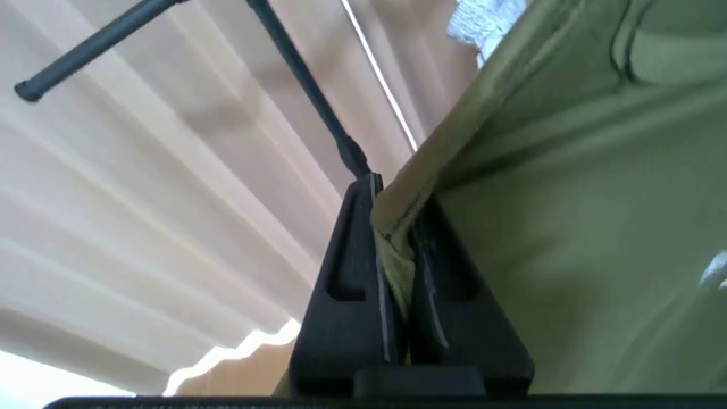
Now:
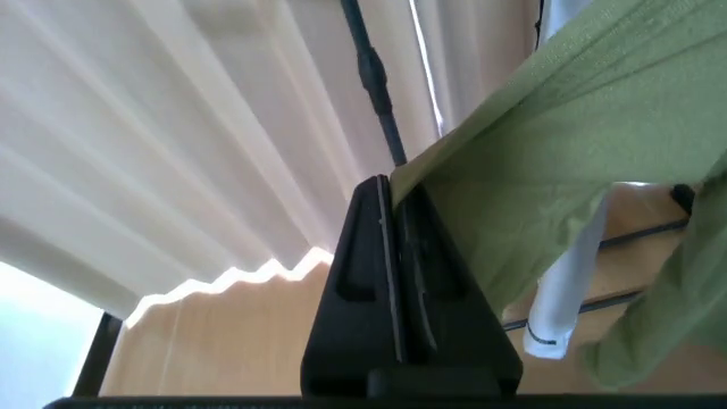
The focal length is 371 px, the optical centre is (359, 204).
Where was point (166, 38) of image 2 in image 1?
[166, 142]
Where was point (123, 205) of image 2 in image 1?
[144, 291]
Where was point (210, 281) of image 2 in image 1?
[235, 346]
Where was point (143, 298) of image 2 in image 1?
[172, 374]
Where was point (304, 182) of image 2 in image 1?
[310, 241]
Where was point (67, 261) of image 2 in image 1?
[97, 352]
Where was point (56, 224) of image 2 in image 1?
[84, 319]
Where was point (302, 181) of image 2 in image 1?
[307, 241]
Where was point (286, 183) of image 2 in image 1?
[293, 245]
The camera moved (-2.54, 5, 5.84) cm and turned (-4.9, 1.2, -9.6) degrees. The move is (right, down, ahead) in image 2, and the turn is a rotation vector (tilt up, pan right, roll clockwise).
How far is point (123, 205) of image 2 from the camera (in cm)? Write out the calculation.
Match in image 1: (144, 291)
Lens distortion: small
Corrected for the turn = (144, 291) rotated by (4.9, -1.2, 9.6) degrees = (127, 222)
Disparity in y = 222 − 205 = 17 px
Pixels from centre = 222 − 204 = 18 px
Depth = (focal length × move down − pixels from centre × move ahead) ÷ disparity = (371 × 5 − 18 × 5.84) ÷ 17 = (1855 − 105.12) ÷ 17 = 1749.88 ÷ 17 = 102.9 cm
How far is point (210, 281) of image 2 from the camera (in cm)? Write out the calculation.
Match in image 1: (235, 346)
Lens distortion: small
Corrected for the turn = (235, 346) rotated by (4.9, -1.2, 9.6) degrees = (211, 289)
Disparity in y = 289 − 281 = 8 px, too small to triangulate
Depth by eye ≈ 138.0 cm
